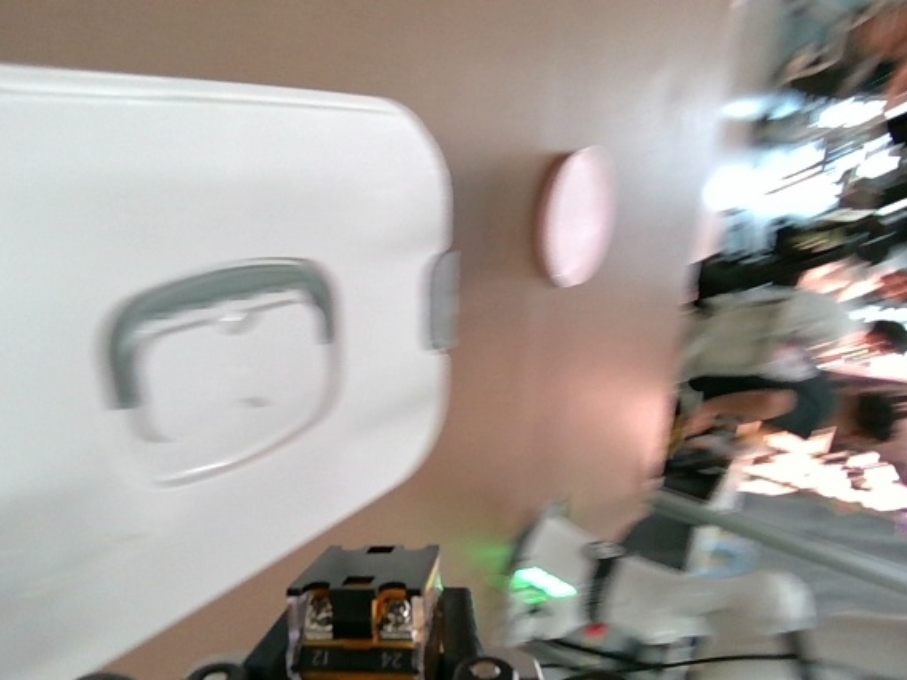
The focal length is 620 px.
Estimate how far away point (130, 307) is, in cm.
24.8
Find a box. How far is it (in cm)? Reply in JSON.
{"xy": [93, 193], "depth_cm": 22.5}
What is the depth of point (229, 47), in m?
0.39
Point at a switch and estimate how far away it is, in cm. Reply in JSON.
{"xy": [366, 616], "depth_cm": 12.1}
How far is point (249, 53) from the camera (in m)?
0.40
